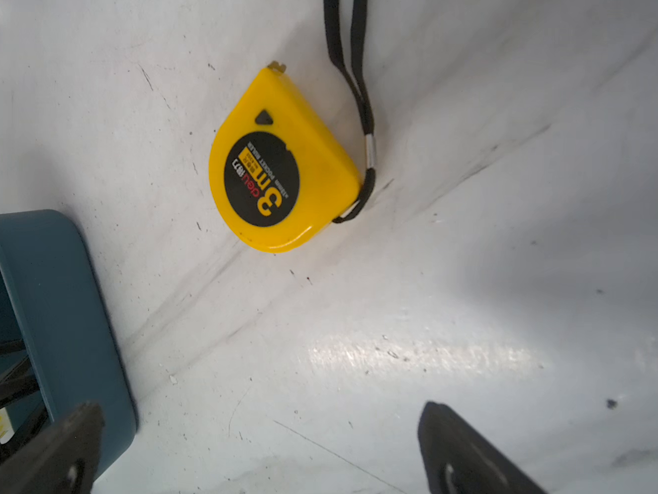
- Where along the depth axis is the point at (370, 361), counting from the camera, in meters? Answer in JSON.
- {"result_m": 0.159}
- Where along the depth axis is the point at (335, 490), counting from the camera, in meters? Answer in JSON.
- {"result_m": 0.192}
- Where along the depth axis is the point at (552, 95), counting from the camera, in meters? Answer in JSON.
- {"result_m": 0.108}
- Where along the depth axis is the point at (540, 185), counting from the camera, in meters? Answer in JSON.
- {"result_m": 0.115}
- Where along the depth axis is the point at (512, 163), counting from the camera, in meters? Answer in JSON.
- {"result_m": 0.117}
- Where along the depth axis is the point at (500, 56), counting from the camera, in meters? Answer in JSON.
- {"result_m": 0.110}
